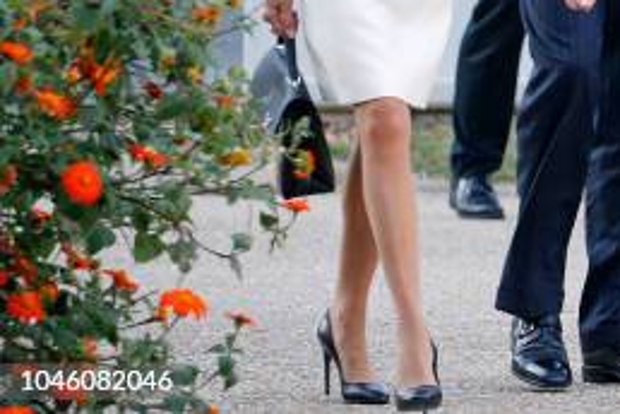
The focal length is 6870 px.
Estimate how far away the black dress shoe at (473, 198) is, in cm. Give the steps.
Edges: (448, 199), (499, 199)
Real size across the view ~ 14.8 cm
Size in the image = 499 - 448 = 51 px
Distance from the camera = focal length * real size / size in the image = 6870 * 14.8 / 51 = 1993.6 cm
